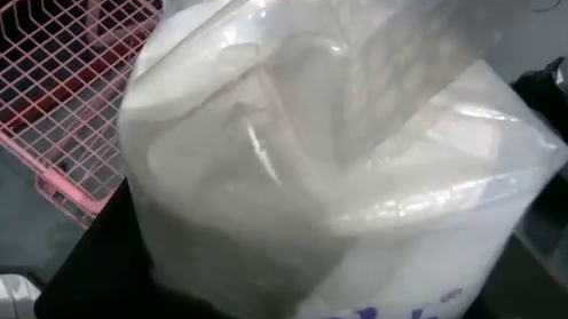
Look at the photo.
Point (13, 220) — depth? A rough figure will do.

approximately 38 inches

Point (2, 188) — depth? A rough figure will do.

approximately 38 inches

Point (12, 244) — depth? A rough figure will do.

approximately 38 inches

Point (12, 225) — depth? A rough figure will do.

approximately 38 inches

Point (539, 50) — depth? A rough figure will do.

approximately 72 inches

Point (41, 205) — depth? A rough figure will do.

approximately 39 inches

